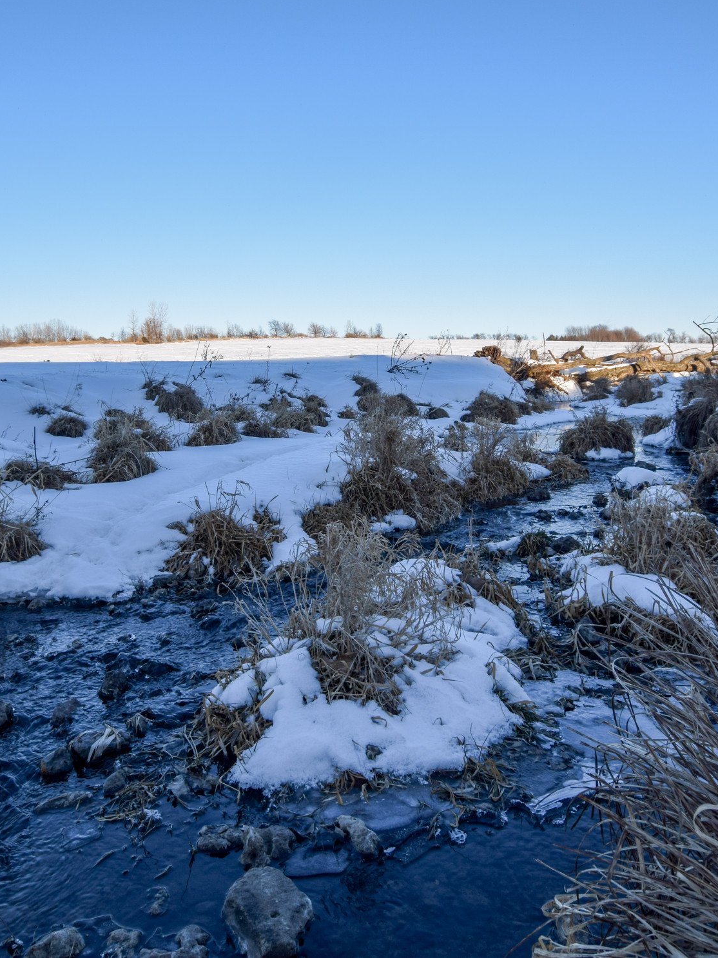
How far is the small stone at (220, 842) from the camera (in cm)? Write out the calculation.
Endpoints: (195, 838), (242, 842)
Physical size ≈ 21.2 cm
Size in pixels = √((242 − 195)² + (842 − 838)²) = 47 px
Focal length ≈ 740 px
Depth = focal length × physical size / size in pixels = 740 × 21.2 / 47 = 333.8 cm
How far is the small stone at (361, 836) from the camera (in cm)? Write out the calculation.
Endpoints: (341, 815), (378, 856)
Physical size ≈ 24.7 cm
Size in pixels = √((378 − 341)² + (856 − 815)²) = 55 px
Depth = focal length × physical size / size in pixels = 740 × 24.7 / 55 = 332.3 cm
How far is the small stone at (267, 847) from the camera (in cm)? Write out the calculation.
Endpoints: (242, 840), (295, 840)
Physical size ≈ 23.3 cm
Size in pixels = 295 − 242 = 53 px
Depth = focal length × physical size / size in pixels = 740 × 23.3 / 53 = 325.3 cm
